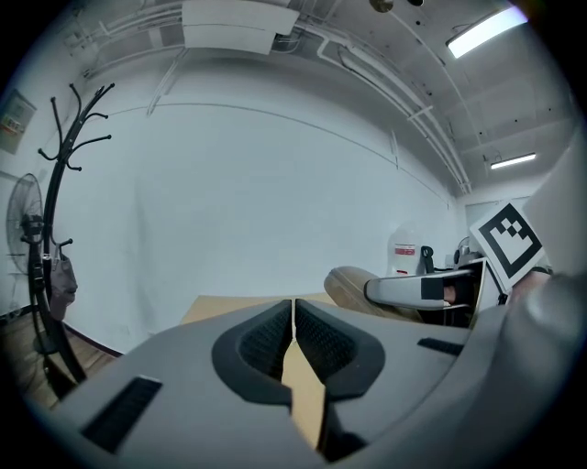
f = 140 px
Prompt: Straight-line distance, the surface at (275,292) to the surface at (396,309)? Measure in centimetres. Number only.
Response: 91.8

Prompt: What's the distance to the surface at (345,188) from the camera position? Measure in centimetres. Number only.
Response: 120.5

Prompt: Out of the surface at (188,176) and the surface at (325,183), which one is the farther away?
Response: surface at (325,183)

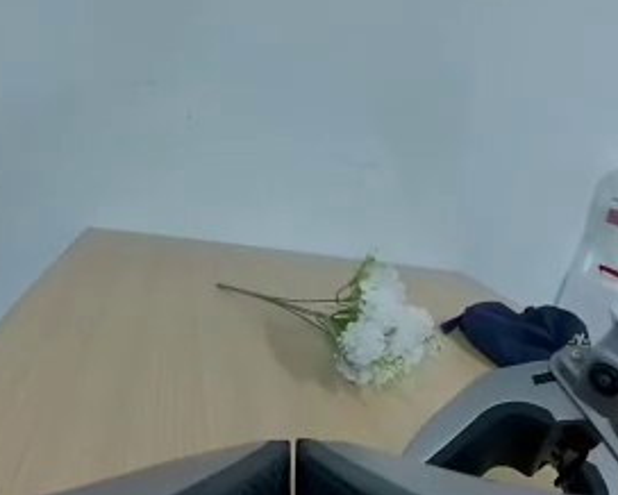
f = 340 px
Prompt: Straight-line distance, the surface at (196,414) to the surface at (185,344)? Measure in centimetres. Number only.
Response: 10.6

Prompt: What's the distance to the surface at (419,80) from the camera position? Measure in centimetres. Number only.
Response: 82.1

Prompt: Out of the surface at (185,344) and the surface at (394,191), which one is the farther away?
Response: surface at (394,191)

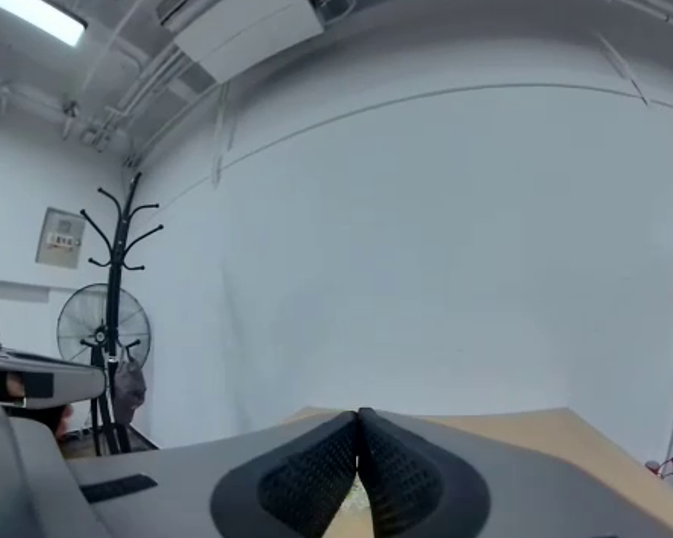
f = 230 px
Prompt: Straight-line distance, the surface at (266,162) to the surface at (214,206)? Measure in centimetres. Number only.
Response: 48.3

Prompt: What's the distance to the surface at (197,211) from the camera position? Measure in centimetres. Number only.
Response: 161.1

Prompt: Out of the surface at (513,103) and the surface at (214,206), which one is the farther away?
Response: surface at (214,206)

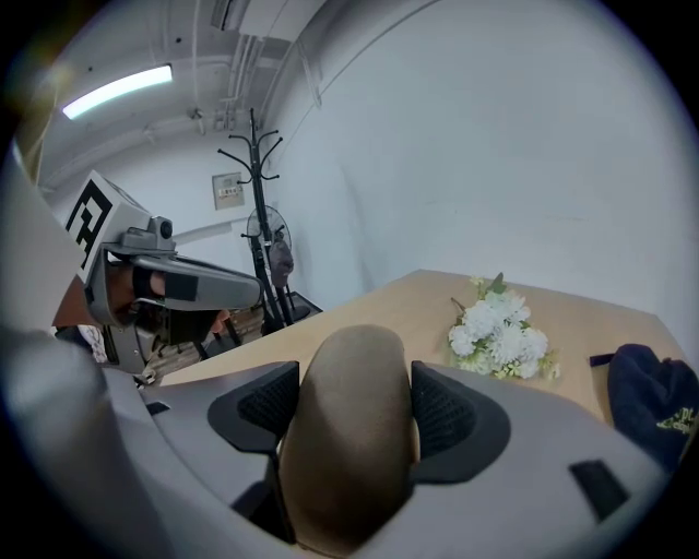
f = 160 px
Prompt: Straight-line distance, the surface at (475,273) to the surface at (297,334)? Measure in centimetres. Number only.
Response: 70.1

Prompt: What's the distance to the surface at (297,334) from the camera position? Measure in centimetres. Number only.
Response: 40.1

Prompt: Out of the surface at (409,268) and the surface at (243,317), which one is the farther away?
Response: surface at (243,317)

